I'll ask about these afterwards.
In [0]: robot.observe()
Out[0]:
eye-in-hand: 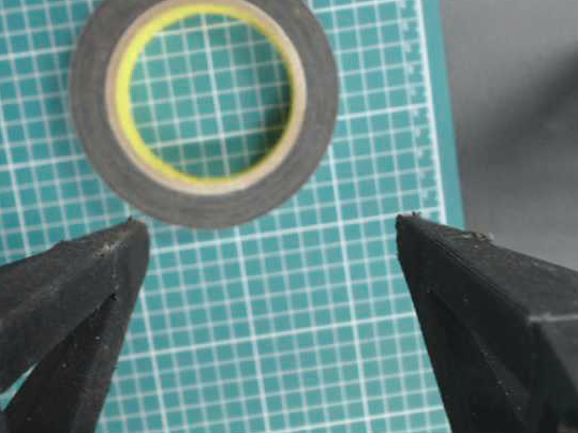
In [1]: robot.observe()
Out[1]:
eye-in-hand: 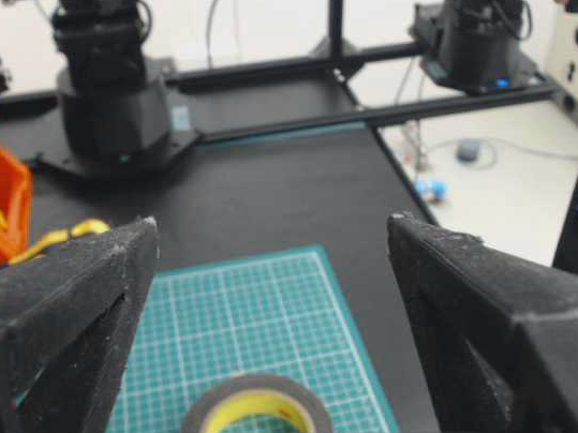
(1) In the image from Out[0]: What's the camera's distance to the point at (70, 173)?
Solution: 32.0 cm.
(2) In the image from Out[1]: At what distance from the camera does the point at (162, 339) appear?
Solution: 61.3 cm.
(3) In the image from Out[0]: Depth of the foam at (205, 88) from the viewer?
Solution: 31.6 cm.
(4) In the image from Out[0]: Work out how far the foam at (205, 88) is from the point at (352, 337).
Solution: 13.9 cm.
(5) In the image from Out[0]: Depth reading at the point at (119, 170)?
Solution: 29.7 cm.
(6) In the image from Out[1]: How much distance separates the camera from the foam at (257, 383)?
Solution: 54.6 cm.
